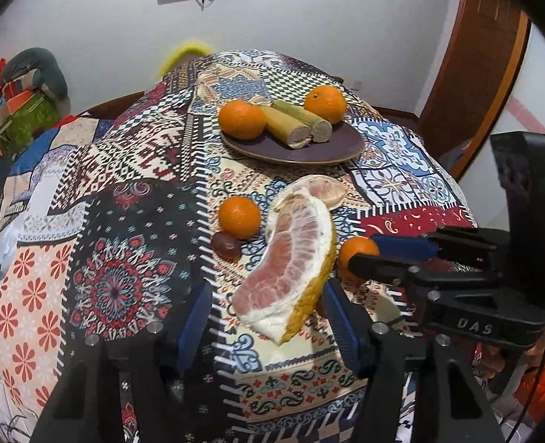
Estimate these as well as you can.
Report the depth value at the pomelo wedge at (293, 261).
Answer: around 14.7cm
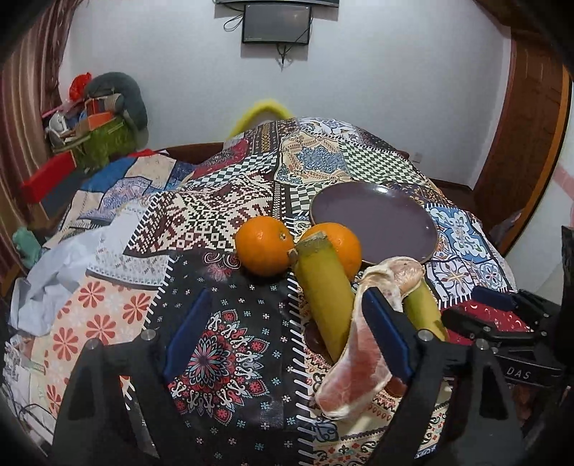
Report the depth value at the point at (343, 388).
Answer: around 10.9cm
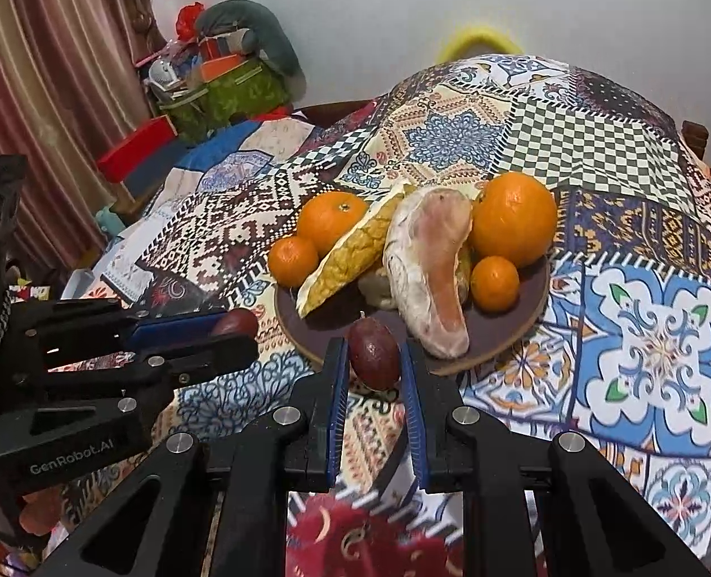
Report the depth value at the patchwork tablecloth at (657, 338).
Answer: around 16.4cm
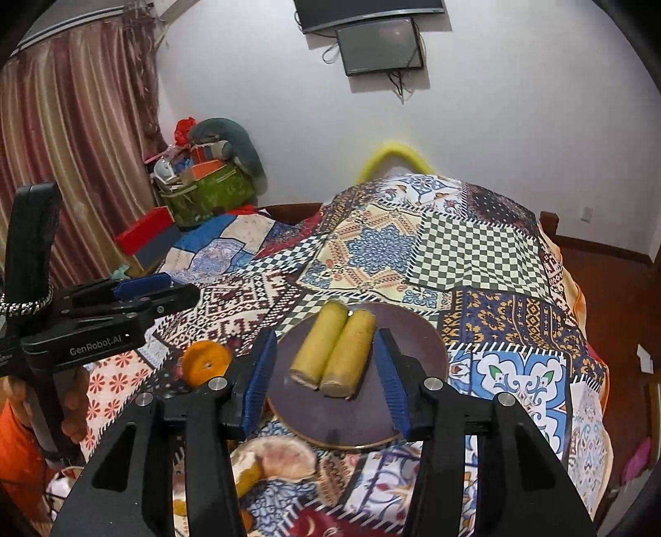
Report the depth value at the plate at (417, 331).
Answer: around 27.0cm
